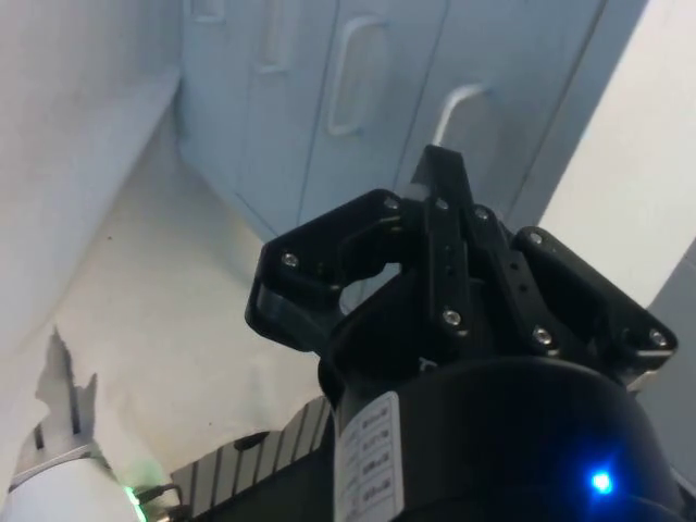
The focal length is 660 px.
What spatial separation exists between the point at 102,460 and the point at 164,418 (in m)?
0.090

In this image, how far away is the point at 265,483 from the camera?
1.167 meters

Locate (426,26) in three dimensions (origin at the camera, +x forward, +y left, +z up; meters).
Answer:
(0.326, -0.038, 0.120)

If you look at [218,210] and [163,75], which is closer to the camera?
[163,75]

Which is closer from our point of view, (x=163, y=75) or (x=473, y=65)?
(x=473, y=65)

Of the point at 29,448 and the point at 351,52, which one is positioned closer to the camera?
the point at 351,52

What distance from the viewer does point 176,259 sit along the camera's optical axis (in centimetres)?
67.6

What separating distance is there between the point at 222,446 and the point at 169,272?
1.324 feet

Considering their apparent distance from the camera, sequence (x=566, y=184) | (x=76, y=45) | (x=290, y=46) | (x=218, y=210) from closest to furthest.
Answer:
(x=566, y=184), (x=290, y=46), (x=76, y=45), (x=218, y=210)

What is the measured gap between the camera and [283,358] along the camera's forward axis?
3.042ft

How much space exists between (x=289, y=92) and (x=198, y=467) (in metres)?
0.710

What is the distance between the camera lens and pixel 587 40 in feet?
0.856

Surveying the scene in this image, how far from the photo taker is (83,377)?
2.239 feet

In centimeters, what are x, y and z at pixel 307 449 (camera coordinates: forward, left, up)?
(119.7, 7.7, -32.0)

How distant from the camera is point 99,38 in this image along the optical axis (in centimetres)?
48.8

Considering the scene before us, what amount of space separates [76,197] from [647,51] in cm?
44.4

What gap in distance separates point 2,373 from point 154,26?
347 millimetres

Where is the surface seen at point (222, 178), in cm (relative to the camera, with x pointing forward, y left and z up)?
(54.6, 10.5, 7.7)

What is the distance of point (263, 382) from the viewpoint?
36.74 inches

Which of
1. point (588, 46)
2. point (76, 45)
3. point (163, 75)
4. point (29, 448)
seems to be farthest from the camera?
point (29, 448)

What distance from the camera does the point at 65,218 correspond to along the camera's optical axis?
1.809 feet

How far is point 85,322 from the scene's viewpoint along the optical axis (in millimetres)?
647

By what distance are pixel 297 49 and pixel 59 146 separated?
0.222m
